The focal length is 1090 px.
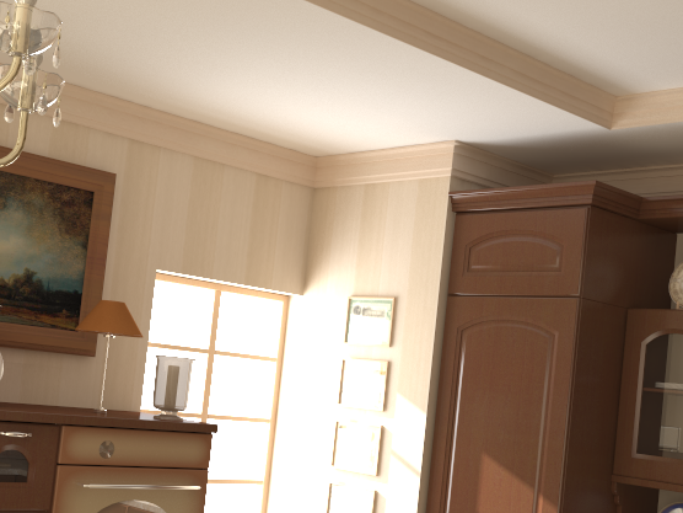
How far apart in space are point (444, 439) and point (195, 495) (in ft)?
3.17

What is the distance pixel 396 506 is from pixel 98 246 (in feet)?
4.90

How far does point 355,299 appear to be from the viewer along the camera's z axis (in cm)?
449

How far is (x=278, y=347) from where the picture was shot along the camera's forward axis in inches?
187

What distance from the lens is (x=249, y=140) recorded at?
177 inches

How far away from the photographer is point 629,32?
123 inches

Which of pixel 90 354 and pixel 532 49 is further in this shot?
pixel 90 354

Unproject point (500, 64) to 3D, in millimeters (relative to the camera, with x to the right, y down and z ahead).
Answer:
(484, -581, 3373)

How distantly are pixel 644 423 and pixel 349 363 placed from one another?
1.22 m

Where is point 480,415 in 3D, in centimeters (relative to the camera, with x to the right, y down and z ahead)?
(51, 58, 398)

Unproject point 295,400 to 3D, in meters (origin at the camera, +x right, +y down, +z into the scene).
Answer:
(-0.20, 0.62, 4.67)

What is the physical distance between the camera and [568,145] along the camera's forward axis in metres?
4.09

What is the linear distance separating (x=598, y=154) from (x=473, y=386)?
100cm

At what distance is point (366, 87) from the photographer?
11.8 ft

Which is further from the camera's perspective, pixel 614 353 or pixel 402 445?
pixel 402 445

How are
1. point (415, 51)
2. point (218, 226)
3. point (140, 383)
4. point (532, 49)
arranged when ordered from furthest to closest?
point (218, 226) > point (140, 383) > point (532, 49) > point (415, 51)

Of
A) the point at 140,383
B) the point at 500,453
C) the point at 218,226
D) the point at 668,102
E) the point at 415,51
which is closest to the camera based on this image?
the point at 415,51

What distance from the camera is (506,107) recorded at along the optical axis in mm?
3657

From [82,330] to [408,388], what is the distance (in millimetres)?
1284

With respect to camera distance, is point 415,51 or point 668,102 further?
point 668,102

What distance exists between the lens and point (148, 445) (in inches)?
142

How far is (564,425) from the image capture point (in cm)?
371

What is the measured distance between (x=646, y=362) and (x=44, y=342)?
2137 mm
